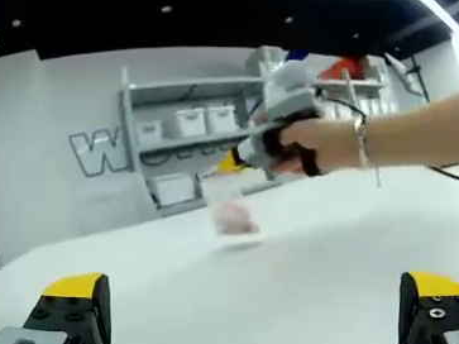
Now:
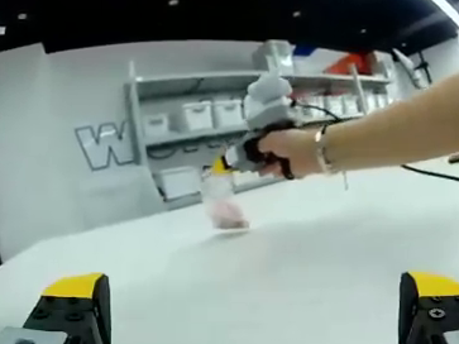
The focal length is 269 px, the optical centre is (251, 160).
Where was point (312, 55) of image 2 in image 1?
[305, 60]
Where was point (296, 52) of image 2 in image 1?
[289, 58]
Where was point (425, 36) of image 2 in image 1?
[417, 39]
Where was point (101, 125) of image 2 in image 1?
[95, 132]
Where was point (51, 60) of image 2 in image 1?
[45, 66]
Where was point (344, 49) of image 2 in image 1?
[337, 55]
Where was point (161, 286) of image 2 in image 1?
[149, 292]
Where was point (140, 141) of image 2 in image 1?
[134, 147]
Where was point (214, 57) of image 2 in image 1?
[207, 63]
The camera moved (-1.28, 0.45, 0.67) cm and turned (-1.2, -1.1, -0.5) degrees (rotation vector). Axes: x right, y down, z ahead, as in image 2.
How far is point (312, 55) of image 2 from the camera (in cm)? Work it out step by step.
In image 1: (305, 60)
Lens distortion: too large to triangulate
Estimated depth ≈ 425.0 cm
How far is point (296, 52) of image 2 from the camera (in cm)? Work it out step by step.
In image 1: (289, 58)
Lens distortion: too large to triangulate
Estimated depth ≈ 406.7 cm
